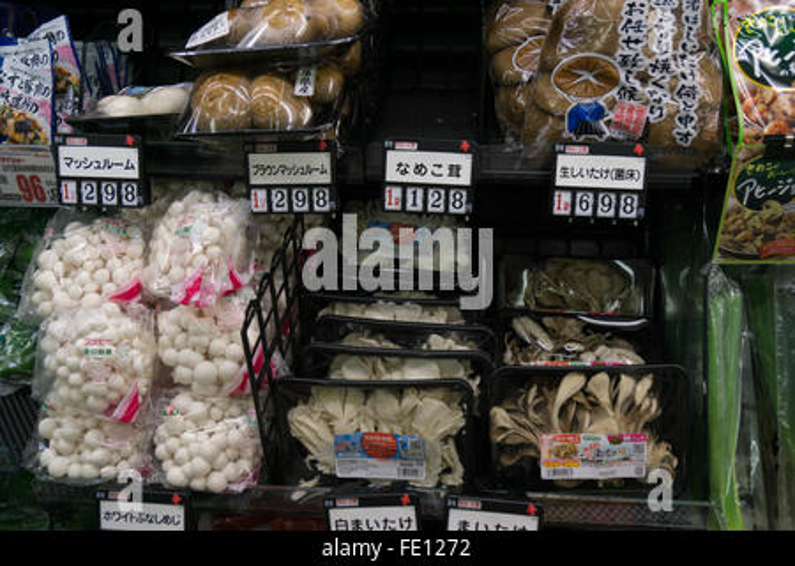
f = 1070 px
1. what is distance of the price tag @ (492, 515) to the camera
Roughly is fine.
The estimated depth of the price tag @ (492, 515) from the camera is 103 cm.
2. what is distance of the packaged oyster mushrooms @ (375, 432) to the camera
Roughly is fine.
The estimated depth of the packaged oyster mushrooms @ (375, 432) from the camera is 106 cm.
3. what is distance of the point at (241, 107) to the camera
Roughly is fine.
The estimated depth of the point at (241, 107) from the camera is 104 cm.
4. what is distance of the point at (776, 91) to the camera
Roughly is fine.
The estimated depth of the point at (776, 91) from the camera is 100 cm.
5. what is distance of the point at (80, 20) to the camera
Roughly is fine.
The estimated depth of the point at (80, 20) from the camera is 138 cm.
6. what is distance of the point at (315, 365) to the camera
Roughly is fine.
The estimated depth of the point at (315, 365) from the camera is 113 cm.
